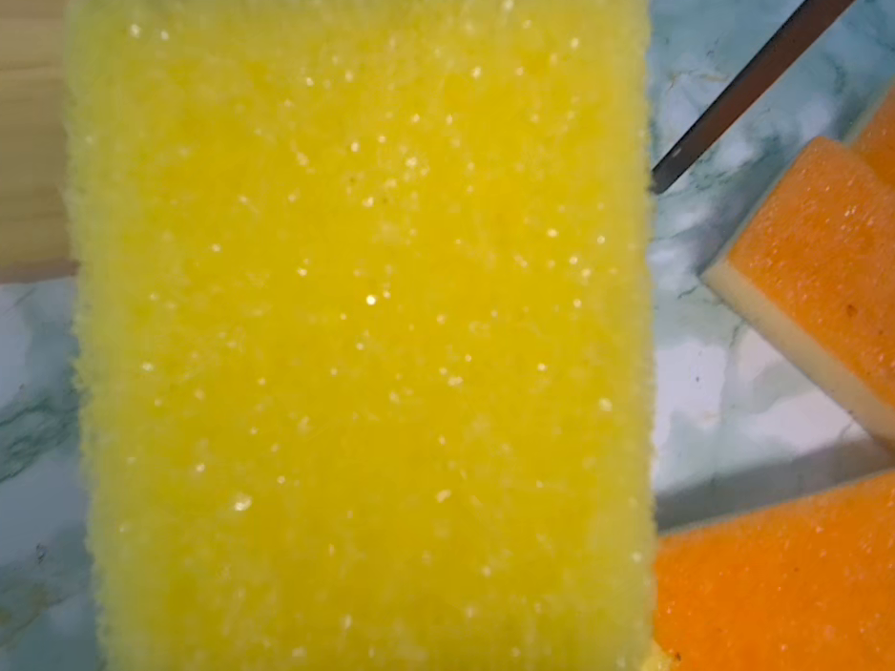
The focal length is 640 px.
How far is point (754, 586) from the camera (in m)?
0.184
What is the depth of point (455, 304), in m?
0.072
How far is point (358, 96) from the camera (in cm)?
7.1
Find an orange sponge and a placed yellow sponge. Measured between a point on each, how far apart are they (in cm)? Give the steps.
Orange sponge: pixel (843, 626), depth ≈ 18.3 cm
Placed yellow sponge: pixel (360, 200), depth ≈ 7.2 cm
Offset in the image plane ≈ 16.4 cm
Depth offset = 18.3 - 7.2 = 11.1 cm
Distance = √(offset in the image plane² + depth offset²) = √(16.4² + 11.1²) = 19.8 cm
